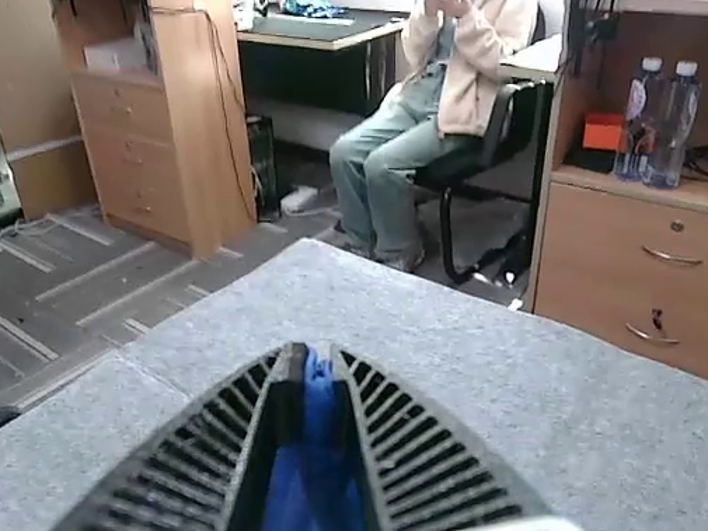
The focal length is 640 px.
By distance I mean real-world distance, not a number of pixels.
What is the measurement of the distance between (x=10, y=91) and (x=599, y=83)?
6.628 feet

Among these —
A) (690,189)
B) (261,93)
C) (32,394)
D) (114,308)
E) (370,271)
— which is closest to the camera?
(370,271)

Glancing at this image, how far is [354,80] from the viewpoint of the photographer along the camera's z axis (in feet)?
8.283

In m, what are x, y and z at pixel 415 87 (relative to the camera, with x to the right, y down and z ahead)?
(0.192, -0.555, 1.981)

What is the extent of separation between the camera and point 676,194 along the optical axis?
4.484 ft

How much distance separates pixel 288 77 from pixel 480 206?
0.974m

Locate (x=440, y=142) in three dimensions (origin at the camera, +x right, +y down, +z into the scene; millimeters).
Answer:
(252, -357, 1845)

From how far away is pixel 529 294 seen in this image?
1668mm

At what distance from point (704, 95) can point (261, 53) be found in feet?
5.849

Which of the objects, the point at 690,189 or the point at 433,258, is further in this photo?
the point at 433,258

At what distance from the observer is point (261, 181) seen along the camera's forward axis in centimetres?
257.5

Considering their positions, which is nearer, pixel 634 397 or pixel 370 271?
pixel 634 397

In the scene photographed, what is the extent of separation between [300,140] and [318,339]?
2306 mm

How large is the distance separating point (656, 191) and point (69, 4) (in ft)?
6.224

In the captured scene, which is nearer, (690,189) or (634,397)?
(634,397)

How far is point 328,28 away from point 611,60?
1030 millimetres

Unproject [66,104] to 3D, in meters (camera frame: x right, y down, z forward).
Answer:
(-1.130, -0.634, 2.493)

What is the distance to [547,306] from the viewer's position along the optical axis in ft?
5.445

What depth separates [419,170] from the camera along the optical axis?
6.235 feet

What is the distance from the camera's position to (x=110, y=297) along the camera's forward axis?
2.122 m

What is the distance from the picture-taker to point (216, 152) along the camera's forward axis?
7.306 ft

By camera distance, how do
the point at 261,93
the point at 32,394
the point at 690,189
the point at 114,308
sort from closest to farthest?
the point at 690,189 → the point at 32,394 → the point at 114,308 → the point at 261,93

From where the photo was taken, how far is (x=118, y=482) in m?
0.086
